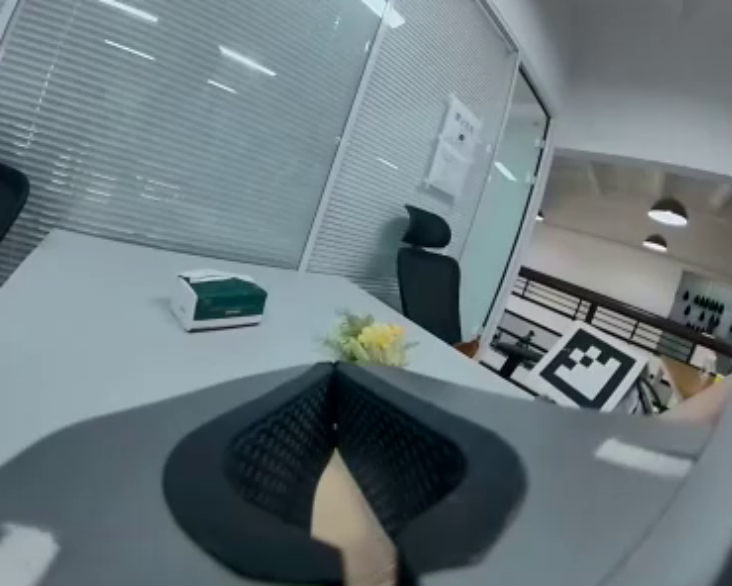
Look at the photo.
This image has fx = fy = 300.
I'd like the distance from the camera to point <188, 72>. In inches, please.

22.5

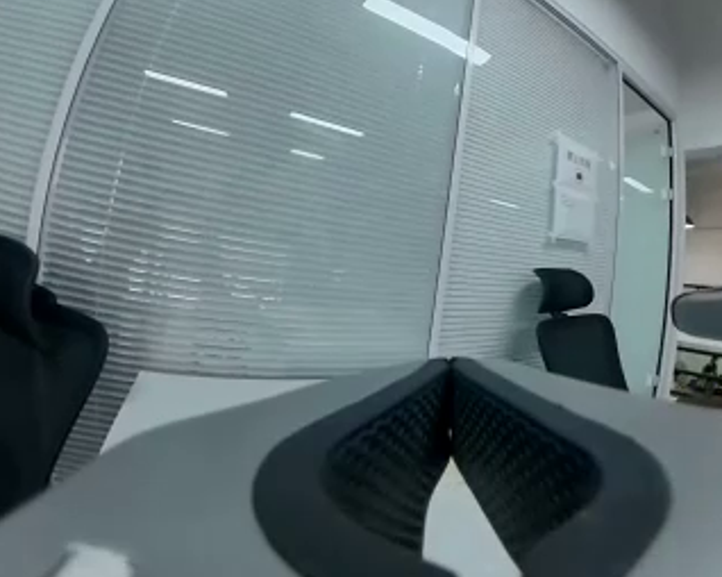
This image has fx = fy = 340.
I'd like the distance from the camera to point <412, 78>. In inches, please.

36.9

